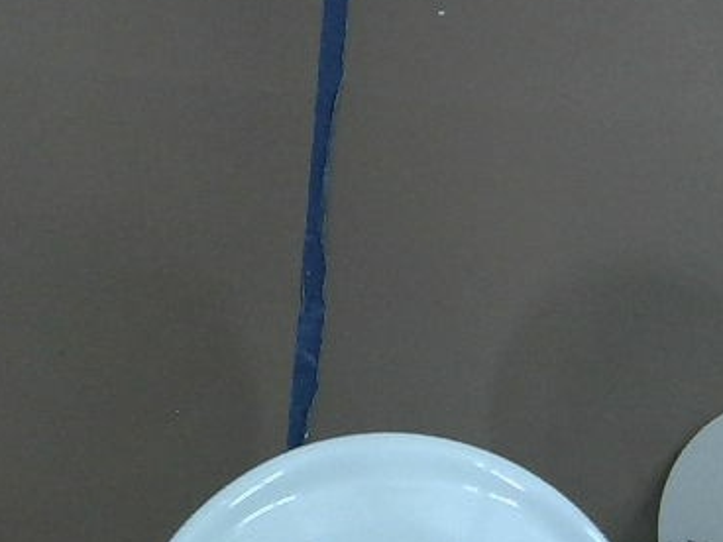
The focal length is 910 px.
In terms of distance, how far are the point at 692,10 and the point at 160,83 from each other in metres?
0.206

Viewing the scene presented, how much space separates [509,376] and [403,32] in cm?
13.5

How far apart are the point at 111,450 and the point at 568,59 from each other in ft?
0.731

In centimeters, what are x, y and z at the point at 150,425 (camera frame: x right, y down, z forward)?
(-7.4, 5.4, 31.9)

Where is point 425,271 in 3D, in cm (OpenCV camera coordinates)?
(2.3, 0.0, 33.6)

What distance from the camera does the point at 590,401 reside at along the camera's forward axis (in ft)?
1.093

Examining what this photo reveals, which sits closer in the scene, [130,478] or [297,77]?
[130,478]

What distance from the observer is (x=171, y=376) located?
1.057 ft

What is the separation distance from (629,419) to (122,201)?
0.657 ft

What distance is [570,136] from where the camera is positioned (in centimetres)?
34.8

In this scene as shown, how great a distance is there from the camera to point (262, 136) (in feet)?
1.110

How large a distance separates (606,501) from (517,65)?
0.165 m

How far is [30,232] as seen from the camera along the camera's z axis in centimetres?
32.6

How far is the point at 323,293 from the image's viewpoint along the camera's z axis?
1.087 feet

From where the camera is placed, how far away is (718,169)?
1.151ft

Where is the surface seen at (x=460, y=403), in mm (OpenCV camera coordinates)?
(36, 48, 329)

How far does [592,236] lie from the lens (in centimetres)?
34.3

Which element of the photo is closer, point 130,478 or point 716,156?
point 130,478

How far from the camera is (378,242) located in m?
0.336

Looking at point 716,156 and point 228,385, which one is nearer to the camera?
point 228,385

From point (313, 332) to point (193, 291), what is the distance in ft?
0.150
